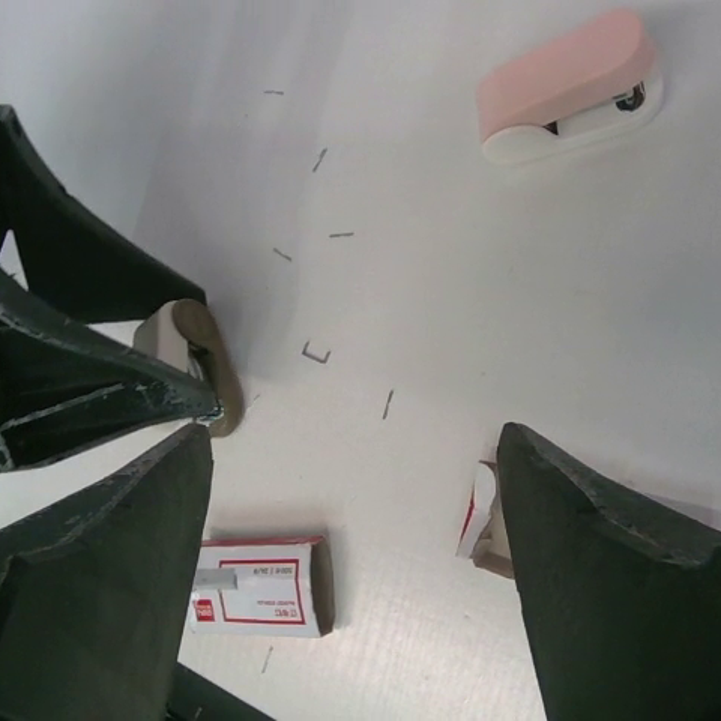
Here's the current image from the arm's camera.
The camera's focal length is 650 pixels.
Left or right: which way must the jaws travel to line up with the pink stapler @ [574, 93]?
right

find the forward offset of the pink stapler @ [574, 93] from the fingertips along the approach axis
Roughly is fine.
around 5 in

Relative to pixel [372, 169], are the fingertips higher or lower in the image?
lower

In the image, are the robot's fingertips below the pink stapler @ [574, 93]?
yes

